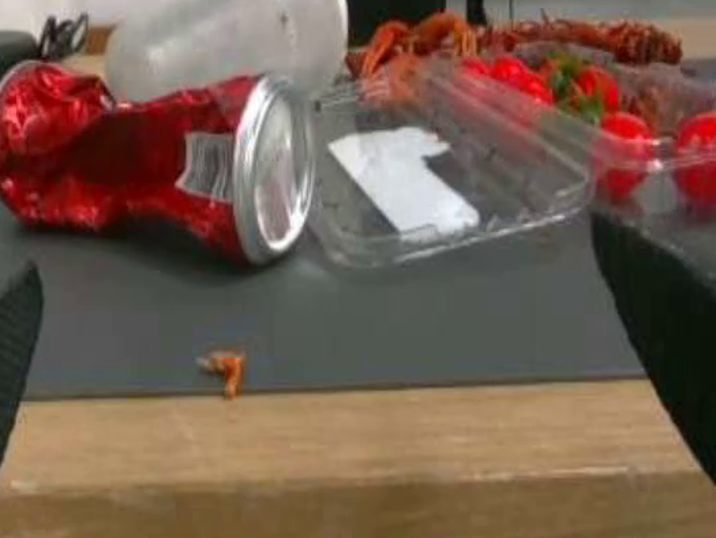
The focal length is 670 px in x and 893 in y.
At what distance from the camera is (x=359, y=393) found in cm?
18.6

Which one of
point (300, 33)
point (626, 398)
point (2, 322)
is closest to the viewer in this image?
point (2, 322)

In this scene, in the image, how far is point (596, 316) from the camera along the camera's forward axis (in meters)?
0.222

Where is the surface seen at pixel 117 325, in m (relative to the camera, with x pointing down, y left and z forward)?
(0.014, 0.079, 0.210)

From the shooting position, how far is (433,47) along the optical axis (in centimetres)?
50.2

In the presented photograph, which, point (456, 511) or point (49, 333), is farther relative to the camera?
point (49, 333)

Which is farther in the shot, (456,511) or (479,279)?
(479,279)

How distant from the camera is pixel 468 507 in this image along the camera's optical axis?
0.163 meters

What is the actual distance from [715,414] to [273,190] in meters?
0.169

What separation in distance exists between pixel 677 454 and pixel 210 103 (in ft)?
0.541

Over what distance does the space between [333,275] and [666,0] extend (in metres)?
2.914

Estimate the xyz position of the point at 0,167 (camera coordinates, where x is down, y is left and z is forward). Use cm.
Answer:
(-3.2, 15.2, 26.1)

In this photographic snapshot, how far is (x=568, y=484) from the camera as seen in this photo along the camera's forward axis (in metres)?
0.164

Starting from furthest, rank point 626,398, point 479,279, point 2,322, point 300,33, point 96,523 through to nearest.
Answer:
point 300,33, point 479,279, point 626,398, point 96,523, point 2,322

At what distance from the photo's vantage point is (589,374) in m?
0.195

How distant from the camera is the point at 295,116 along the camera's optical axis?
25.0 cm

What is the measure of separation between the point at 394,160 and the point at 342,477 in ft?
0.646

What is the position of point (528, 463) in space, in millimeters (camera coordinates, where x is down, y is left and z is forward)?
(34, -38, 166)

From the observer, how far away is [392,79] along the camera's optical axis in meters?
0.435

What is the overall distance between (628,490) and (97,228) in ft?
0.669

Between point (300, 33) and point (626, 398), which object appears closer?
point (626, 398)

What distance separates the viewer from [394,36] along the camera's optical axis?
1.606 feet

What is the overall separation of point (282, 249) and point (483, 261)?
74 mm
